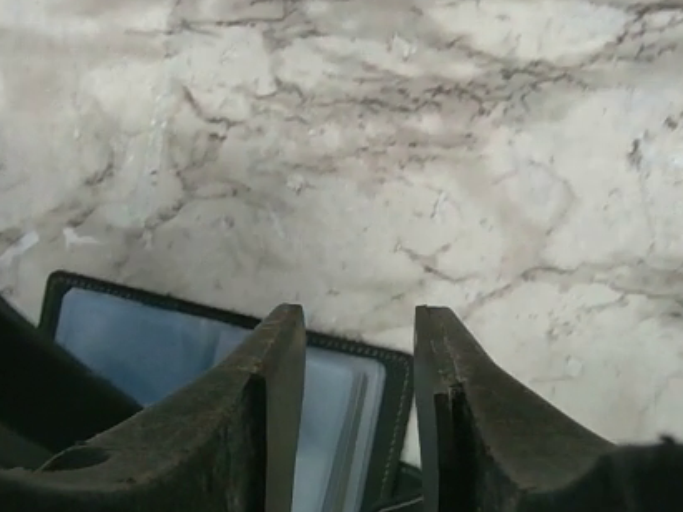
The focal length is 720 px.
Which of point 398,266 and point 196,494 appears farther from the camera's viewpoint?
point 398,266

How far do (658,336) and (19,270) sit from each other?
26.4 centimetres

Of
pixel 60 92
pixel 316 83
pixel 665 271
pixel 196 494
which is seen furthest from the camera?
pixel 60 92

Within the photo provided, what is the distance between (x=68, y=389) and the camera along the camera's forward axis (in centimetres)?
24.2

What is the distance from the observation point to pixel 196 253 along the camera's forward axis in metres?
0.30

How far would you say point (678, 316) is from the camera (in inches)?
10.27

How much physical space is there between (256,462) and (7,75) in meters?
0.28

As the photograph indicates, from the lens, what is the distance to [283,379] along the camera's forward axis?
0.12 meters

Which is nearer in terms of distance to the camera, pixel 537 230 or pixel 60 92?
pixel 537 230

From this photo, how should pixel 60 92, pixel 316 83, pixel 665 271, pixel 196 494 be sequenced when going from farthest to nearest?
pixel 60 92 > pixel 316 83 > pixel 665 271 > pixel 196 494

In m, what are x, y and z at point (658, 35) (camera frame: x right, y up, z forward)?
(0.120, 0.083, 0.261)

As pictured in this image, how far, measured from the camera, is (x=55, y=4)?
1.031 ft

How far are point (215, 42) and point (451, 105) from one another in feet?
0.33

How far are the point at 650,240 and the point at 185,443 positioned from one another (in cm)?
22.7

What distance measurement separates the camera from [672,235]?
261mm

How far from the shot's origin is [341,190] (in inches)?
11.34

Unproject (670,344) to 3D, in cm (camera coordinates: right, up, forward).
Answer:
(12.3, -3.3, 26.2)

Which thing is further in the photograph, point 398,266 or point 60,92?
point 60,92

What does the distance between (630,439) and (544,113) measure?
5.02 inches

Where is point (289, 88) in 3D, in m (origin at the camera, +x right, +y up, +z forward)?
(-0.020, 0.068, 0.292)

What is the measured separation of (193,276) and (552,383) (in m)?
0.15

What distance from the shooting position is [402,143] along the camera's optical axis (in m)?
0.28

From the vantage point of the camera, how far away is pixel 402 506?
28.0 cm
